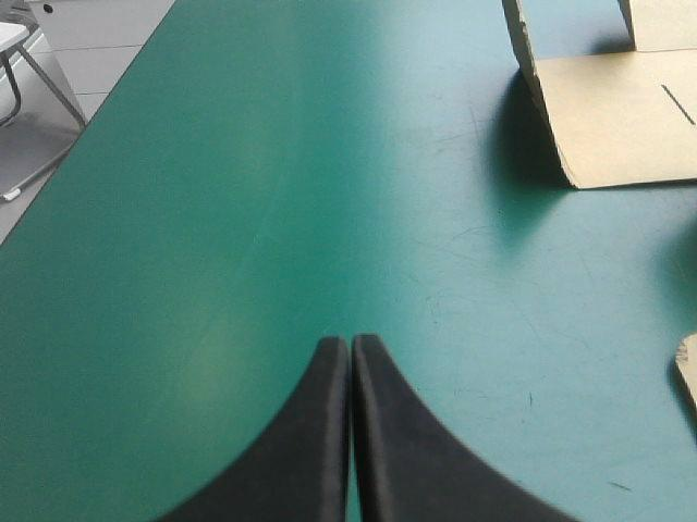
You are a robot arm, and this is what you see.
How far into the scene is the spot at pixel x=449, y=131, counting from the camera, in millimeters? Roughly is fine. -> 445 mm
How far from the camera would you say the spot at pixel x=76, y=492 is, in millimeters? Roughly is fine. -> 265 mm
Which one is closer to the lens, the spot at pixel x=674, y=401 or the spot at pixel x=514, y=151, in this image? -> the spot at pixel x=674, y=401
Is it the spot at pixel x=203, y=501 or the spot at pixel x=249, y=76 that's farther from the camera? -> the spot at pixel x=249, y=76
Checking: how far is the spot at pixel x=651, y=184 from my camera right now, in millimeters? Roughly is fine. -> 377 mm
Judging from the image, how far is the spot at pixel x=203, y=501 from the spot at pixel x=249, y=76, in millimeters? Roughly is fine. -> 521 mm
